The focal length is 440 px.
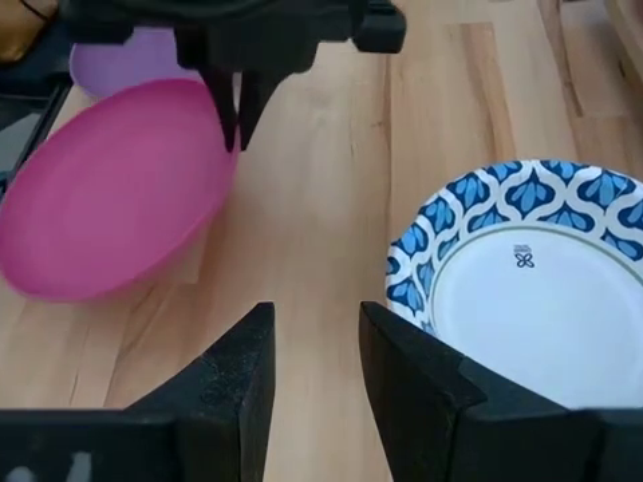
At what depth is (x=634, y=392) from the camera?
251 millimetres

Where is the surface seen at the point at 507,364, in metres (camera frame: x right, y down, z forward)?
(0.109, 0.074, 0.267)

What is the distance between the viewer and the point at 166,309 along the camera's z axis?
0.305 meters

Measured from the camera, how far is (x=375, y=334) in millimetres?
93

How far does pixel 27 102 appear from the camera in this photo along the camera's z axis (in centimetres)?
98.6

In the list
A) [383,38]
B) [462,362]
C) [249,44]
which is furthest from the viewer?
[383,38]

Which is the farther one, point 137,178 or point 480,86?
point 480,86

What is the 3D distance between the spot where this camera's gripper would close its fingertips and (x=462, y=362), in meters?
0.041

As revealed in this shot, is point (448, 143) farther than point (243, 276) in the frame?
Yes

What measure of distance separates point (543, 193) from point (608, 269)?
2.44 inches

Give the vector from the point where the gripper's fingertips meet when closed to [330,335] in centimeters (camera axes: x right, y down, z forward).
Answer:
(0.5, 4.3, 17.8)

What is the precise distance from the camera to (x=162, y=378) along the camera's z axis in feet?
0.920

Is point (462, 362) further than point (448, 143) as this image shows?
No

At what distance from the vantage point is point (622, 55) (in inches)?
15.17

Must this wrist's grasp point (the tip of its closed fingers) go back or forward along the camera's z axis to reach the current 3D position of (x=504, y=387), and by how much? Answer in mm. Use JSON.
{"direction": "back", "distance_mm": 43}

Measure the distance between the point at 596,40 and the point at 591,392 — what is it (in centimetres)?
31.0

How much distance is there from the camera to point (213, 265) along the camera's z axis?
320 millimetres

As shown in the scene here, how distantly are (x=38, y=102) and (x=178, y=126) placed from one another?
3.010 feet

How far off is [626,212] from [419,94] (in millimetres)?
185

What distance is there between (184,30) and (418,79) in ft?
0.788

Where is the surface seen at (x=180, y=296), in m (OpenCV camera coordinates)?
(-0.104, 0.041, 0.310)

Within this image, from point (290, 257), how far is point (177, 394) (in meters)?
0.259

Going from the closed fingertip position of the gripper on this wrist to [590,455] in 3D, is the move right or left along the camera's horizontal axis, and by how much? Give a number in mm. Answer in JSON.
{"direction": "right", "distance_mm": 23}

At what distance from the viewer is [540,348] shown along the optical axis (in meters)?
0.270

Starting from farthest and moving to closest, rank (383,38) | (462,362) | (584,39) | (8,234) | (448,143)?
(584,39)
(448,143)
(8,234)
(383,38)
(462,362)

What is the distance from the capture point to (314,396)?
0.268 m

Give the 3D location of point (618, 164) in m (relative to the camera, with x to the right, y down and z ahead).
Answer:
(0.215, -0.056, 0.334)
